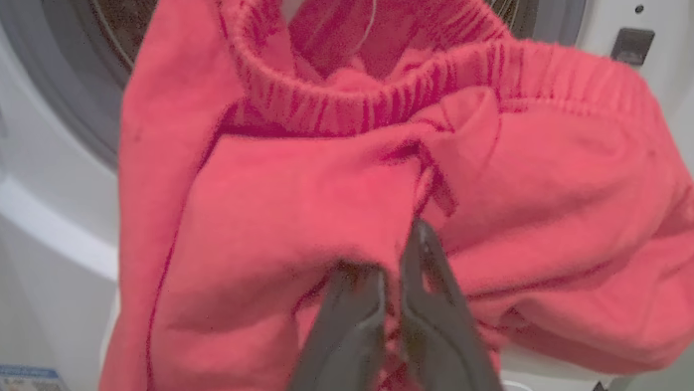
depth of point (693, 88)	265 millimetres
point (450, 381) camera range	63 millimetres
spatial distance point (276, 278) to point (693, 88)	294 millimetres
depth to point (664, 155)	94 millimetres
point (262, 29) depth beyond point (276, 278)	25 millimetres
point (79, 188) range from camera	368 millimetres
